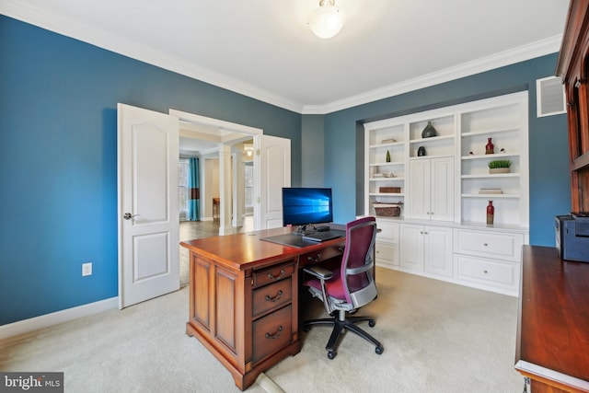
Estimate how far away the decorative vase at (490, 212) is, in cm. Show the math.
Edge pixels: (490, 200), (490, 225)
Physical span ≈ 32.7 cm
Apparent span = 225 - 200 = 25 px
Focal length ≈ 250 px
Depth = focal length · physical span / apparent span = 250 · 32.7 / 25 = 327.0 cm
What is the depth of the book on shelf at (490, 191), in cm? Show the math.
Edge pixels: (478, 191), (502, 191)
Physical span ≈ 31.5 cm
Apparent span = 502 - 478 = 24 px
Depth = focal length · physical span / apparent span = 250 · 31.5 / 24 = 328.1 cm
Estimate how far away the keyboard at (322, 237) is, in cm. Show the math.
Edge pixels: (302, 238), (341, 234)
Physical span ≈ 33.6 cm
Apparent span = √((341 - 302)² + (238 - 234)²) = 39 px
Depth = focal length · physical span / apparent span = 250 · 33.6 / 39 = 215.4 cm
